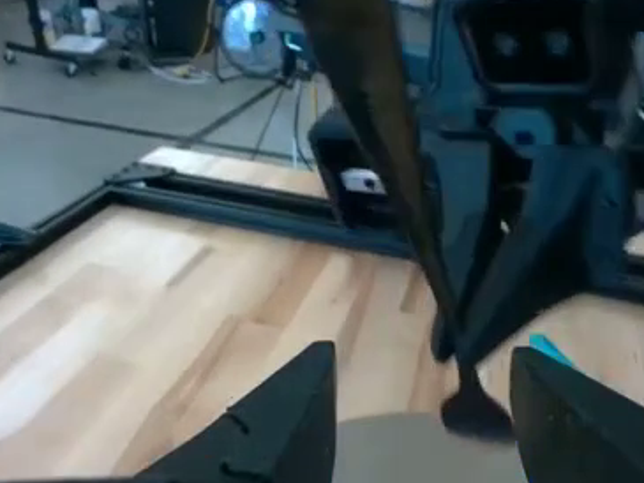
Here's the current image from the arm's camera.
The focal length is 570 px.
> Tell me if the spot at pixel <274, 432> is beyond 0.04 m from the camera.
yes
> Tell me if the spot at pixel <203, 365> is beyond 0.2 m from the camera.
yes
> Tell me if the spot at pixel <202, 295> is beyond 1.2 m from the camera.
no
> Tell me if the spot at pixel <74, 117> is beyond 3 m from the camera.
yes
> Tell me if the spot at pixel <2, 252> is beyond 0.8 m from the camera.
no
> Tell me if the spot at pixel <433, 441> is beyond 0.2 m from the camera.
yes
